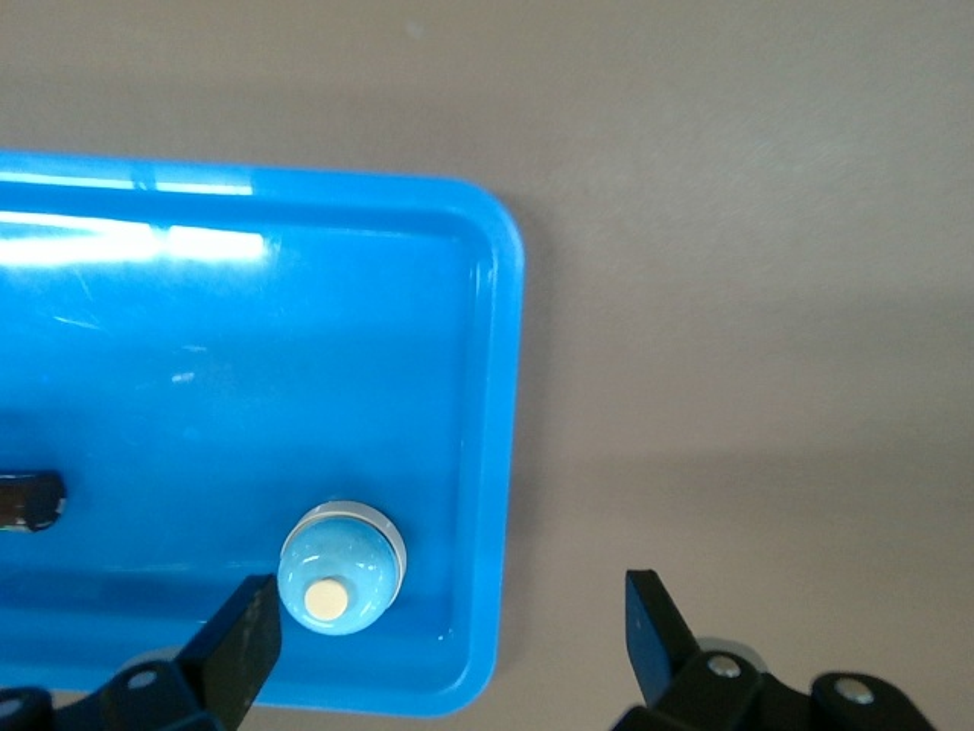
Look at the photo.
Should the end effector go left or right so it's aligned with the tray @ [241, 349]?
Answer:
Left.
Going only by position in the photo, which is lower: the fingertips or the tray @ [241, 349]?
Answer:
In the photo, the fingertips appear lower than the tray @ [241, 349].
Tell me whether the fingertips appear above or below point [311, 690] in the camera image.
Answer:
The fingertips appear above point [311, 690] in the camera image.
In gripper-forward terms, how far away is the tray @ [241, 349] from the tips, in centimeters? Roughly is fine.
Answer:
14cm or so.
